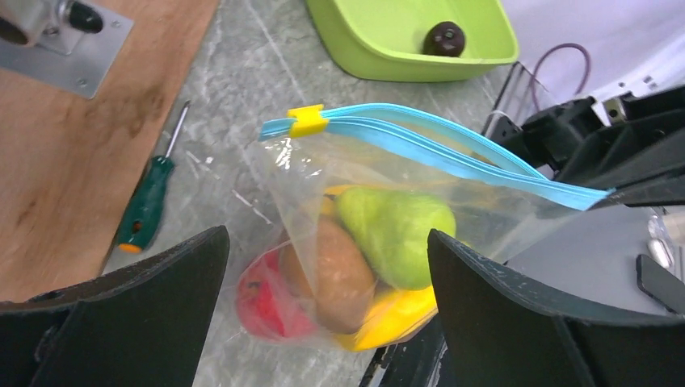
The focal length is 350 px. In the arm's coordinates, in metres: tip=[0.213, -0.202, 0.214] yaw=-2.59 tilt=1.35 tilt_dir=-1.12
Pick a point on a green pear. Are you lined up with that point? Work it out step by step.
Green pear: pixel (388, 218)
Going straight down, the gripper lands at: (242, 294)
Offset right in the image ≈ 0.065 m
Offset up in the image ≈ 0.036 m
Image right, in the arm's axes = (cos(yaw), sin(yaw)) = (cos(-2.59), sin(-2.59)) = (-0.852, -0.524)
Image up, in the arm's axes = (-sin(yaw), cos(yaw)) = (0.524, -0.852)
Move = offset right * image right + offset up * image up = 0.065 * (-0.852, -0.524) + 0.036 * (0.524, -0.852) = (-0.037, -0.065) m
Goal = tip + move = (0.213, -0.202) + (-0.037, -0.065) = (0.176, -0.267) m
Length of the move = sqrt((-0.037)^2 + (-0.065)^2) = 0.075 m
Lined up (within 0.02 m)? 0.075 >= 0.02, so no
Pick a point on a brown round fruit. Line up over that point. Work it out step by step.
Brown round fruit: pixel (346, 281)
Going straight down, the gripper lands at: (242, 294)
Offset right in the image ≈ 0.045 m
Offset up in the image ≈ -0.003 m
Image right, in the arm's axes = (cos(yaw), sin(yaw)) = (cos(-2.59), sin(-2.59)) = (-0.852, -0.524)
Image up, in the arm's axes = (-sin(yaw), cos(yaw)) = (0.524, -0.852)
Move = offset right * image right + offset up * image up = 0.045 * (-0.852, -0.524) + (-0.003) * (0.524, -0.852) = (-0.040, -0.021) m
Goal = tip + move = (0.213, -0.202) + (-0.040, -0.021) = (0.173, -0.223) m
Length of the move = sqrt((-0.040)^2 + (-0.021)^2) = 0.045 m
Lined up before moving (within 0.02 m)? 0.045 >= 0.02, so no
